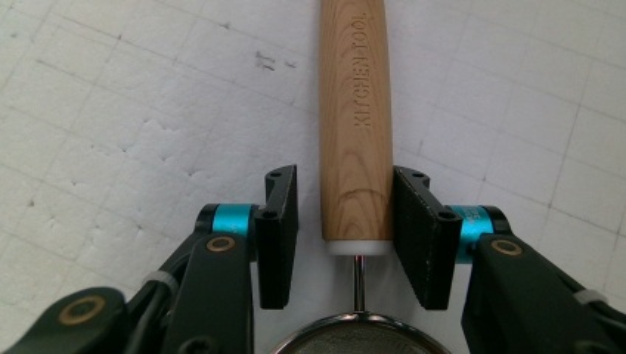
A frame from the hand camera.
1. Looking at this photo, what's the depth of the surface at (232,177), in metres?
0.112
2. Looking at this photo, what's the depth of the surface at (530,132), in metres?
0.115
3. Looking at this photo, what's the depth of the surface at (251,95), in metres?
0.117
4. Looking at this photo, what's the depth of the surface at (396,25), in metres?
0.121
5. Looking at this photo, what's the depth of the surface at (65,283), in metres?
0.106
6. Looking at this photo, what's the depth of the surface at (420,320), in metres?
0.105
